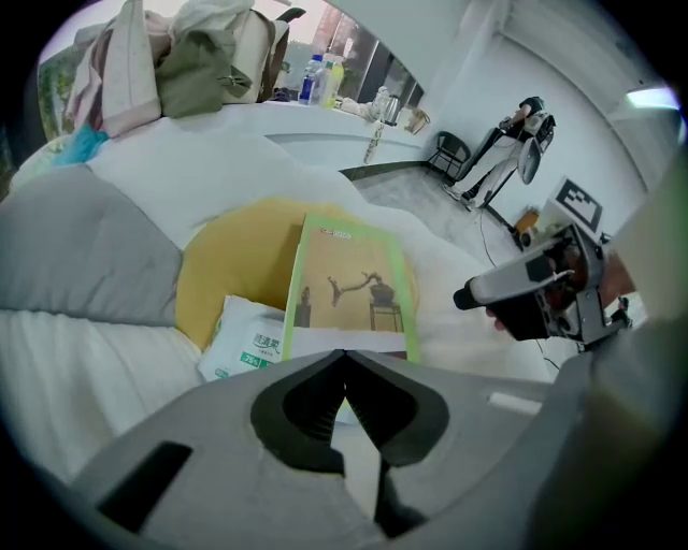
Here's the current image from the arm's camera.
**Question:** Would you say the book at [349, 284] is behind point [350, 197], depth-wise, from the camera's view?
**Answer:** no

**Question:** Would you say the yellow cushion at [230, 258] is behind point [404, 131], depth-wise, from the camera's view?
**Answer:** no

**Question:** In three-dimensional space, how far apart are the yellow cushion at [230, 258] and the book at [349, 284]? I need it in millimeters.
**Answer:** 184

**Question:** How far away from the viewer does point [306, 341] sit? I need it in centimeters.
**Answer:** 15.2

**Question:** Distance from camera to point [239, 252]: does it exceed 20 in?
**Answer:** no

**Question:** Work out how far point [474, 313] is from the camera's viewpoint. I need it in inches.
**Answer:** 9.6

